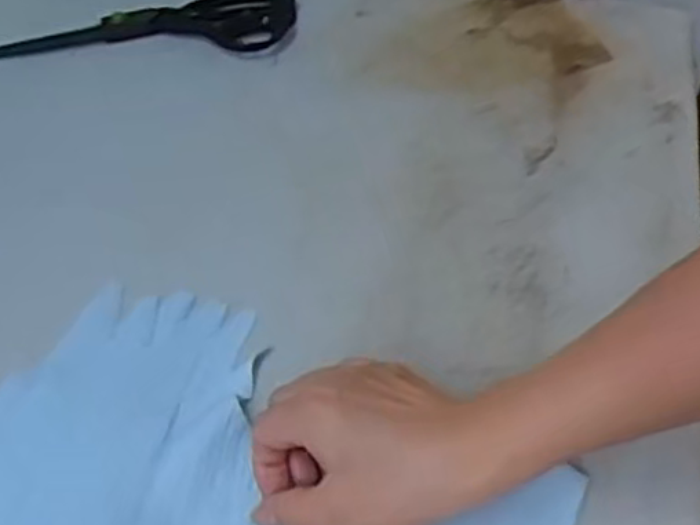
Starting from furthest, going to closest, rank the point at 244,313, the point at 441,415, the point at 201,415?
1. the point at 244,313
2. the point at 201,415
3. the point at 441,415

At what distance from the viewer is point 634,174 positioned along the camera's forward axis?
2.130ft

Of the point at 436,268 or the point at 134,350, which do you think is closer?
the point at 134,350

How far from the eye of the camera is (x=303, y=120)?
68.1 centimetres

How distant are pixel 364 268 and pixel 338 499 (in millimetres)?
199

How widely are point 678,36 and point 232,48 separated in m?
0.362

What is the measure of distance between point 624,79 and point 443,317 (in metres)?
0.280

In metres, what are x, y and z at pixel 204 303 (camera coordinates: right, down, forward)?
(-0.091, 0.026, 0.568)

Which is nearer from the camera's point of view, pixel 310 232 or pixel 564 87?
pixel 310 232

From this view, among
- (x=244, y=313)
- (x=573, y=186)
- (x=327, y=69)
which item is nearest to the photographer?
(x=244, y=313)

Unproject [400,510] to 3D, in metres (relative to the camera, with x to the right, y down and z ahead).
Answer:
(0.023, 0.115, 0.424)

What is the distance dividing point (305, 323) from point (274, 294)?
0.096 feet

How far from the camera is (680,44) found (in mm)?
723

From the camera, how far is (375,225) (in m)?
0.619

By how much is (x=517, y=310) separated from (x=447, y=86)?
21.7 centimetres

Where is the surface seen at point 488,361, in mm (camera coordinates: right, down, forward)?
(83, 59, 549)

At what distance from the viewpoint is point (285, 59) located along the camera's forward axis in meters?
0.726

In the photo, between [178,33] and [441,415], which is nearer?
[441,415]

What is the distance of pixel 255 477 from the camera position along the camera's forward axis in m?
0.477

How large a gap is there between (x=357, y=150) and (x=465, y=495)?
1.009ft

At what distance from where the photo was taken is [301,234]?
61.5 cm

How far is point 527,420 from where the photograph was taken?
15.95 inches

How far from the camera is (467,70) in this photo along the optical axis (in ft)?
2.393
